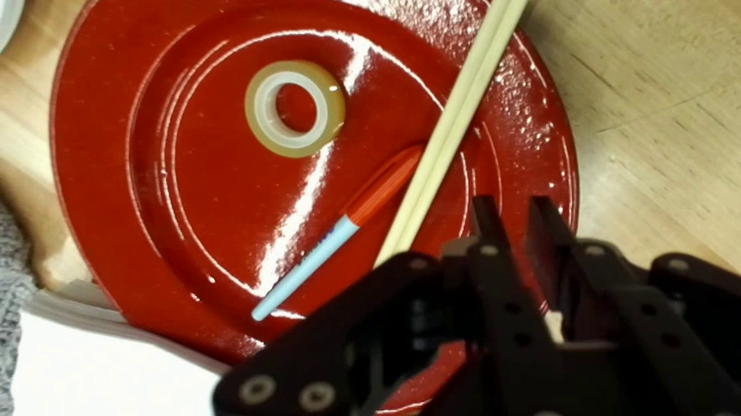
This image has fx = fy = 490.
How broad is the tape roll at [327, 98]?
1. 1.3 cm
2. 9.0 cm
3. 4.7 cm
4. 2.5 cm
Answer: 3.
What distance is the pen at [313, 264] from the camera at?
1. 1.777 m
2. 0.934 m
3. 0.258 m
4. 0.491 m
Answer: 3.
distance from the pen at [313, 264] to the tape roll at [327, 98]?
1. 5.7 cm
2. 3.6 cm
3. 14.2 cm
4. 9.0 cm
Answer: 4.
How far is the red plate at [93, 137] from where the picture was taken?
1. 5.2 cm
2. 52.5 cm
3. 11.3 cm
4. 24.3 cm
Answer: 4.
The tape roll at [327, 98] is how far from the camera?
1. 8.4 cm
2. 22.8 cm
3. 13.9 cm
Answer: 2.
